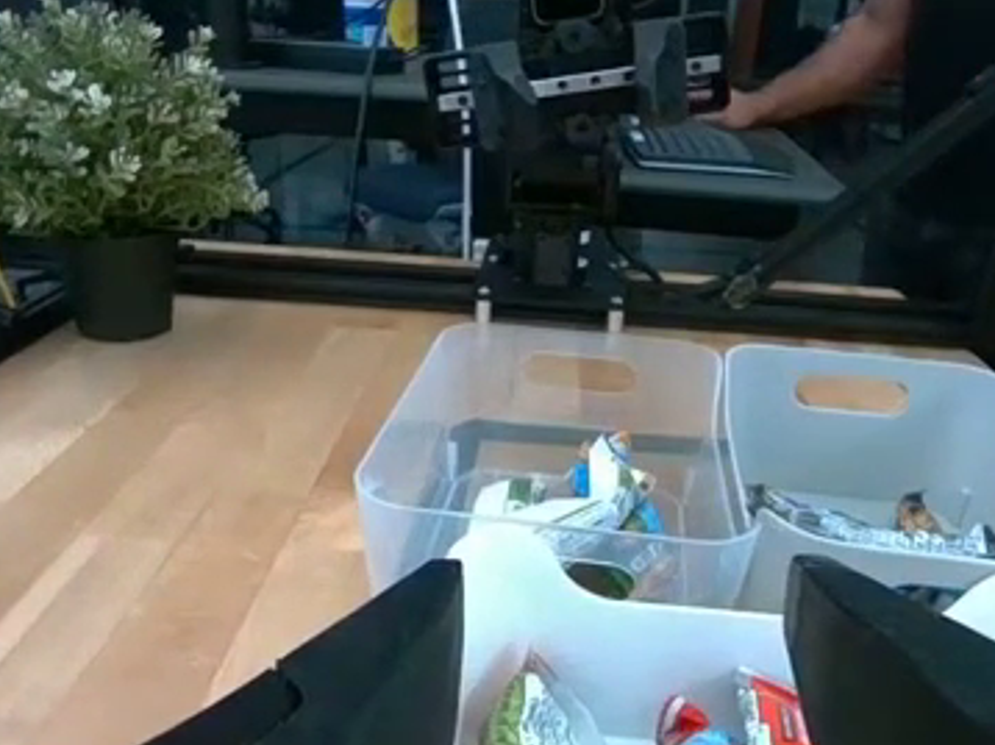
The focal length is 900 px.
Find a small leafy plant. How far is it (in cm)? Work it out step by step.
Position in the image: (93, 151)
Edges: (72, 238), (137, 11)
Size in pixels = √((137 - 72)² + (238 - 11)²) = 236 px
True size ≈ 15.6 cm
Depth = focal length · true size / size in pixels = 900 · 15.6 / 236 = 59.5 cm
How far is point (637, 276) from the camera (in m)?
0.79
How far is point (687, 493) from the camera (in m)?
0.49
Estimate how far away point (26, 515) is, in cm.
42.7
